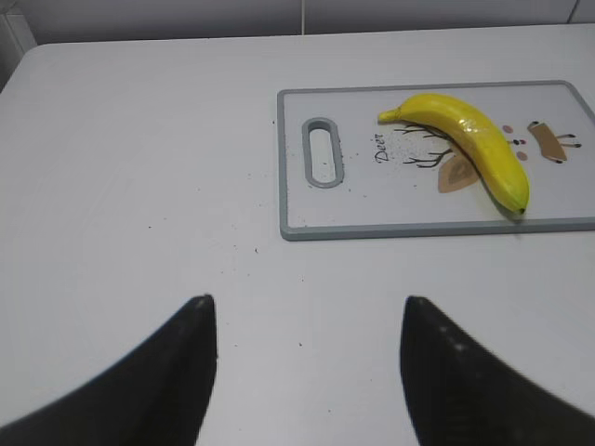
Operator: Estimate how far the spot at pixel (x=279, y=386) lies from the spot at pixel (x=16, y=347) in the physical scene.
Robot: About 20.9 cm apart.
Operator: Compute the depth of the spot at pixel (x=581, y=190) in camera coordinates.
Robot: 45.3 cm or so.
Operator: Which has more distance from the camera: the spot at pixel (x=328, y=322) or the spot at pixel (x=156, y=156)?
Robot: The spot at pixel (x=156, y=156) is further.
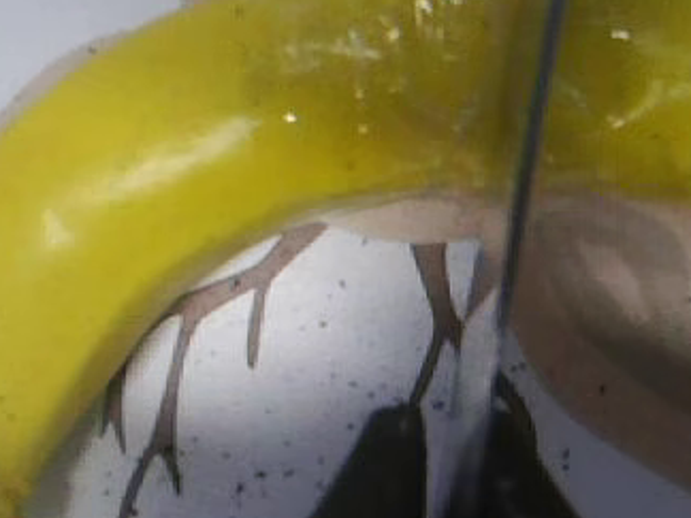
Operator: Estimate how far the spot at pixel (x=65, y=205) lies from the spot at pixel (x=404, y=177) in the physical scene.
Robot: About 4.3 cm apart.
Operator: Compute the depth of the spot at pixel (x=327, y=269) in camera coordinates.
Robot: 16.4 cm or so.
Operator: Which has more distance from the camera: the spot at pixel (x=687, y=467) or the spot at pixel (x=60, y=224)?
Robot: The spot at pixel (x=687, y=467) is further.
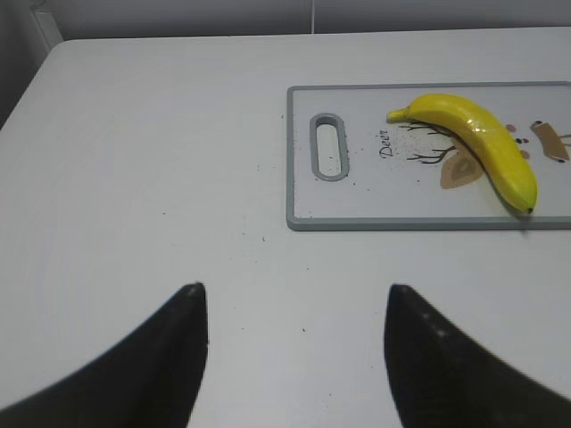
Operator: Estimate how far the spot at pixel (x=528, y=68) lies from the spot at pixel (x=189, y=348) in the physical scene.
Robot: About 62.8 cm apart.
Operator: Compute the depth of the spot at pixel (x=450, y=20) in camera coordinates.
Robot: 68.7 cm or so.
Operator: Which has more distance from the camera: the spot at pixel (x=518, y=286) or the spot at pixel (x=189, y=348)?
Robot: The spot at pixel (x=518, y=286) is further.
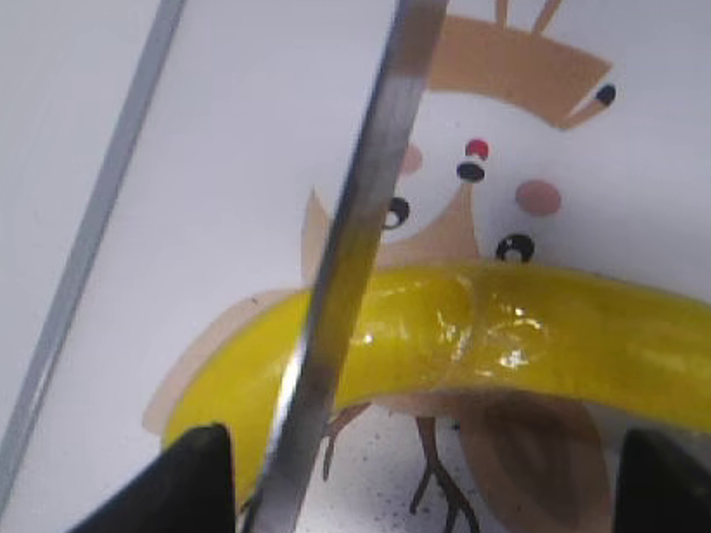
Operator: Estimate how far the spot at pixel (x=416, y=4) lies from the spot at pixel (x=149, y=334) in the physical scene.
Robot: About 12.8 cm apart.
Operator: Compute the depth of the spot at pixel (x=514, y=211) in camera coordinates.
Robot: 24.7 cm or so.
